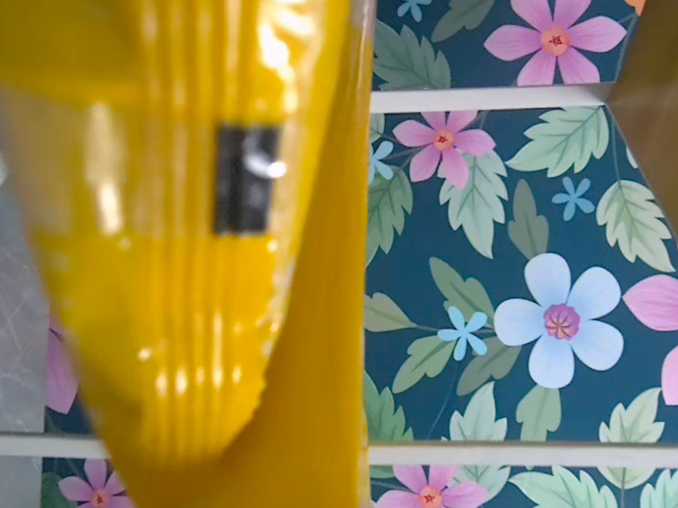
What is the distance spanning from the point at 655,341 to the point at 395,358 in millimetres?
183

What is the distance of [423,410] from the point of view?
0.39m

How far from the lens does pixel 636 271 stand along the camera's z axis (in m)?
0.39

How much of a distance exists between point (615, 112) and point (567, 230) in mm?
113

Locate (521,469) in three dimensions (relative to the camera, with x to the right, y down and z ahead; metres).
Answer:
(0.128, 0.143, 0.375)

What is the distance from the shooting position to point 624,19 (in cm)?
41.8

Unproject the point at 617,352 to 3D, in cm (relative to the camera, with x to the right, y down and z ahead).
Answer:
(19.5, 6.6, 38.2)

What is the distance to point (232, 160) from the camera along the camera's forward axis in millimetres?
46

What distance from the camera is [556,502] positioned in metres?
0.37

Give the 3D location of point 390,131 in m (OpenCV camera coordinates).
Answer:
(0.037, -0.082, 0.415)

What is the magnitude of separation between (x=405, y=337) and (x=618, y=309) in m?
0.15

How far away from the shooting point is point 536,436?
0.38 metres

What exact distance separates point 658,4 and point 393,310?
0.736 ft

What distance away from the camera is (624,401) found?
0.38m

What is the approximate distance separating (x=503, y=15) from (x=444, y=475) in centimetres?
31.7

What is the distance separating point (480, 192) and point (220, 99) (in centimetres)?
37.9

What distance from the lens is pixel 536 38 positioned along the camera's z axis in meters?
0.42

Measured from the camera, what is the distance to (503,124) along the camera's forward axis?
0.41 m
